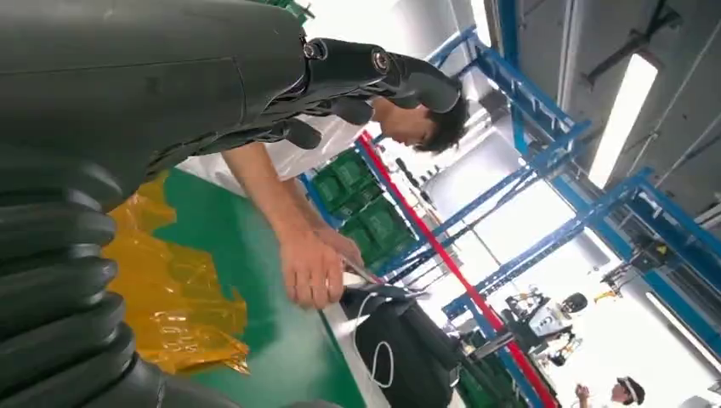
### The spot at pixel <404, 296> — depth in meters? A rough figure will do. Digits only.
0.7

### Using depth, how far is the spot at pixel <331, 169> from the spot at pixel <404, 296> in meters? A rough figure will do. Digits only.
2.2

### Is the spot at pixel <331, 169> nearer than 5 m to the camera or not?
Yes

